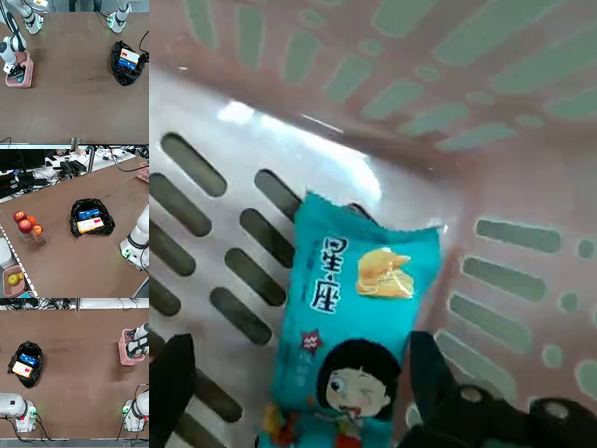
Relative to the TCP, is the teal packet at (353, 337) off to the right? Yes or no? Yes.
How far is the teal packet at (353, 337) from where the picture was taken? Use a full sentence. Looking through the camera, the teal packet at (353, 337) is about 0.156 m away.
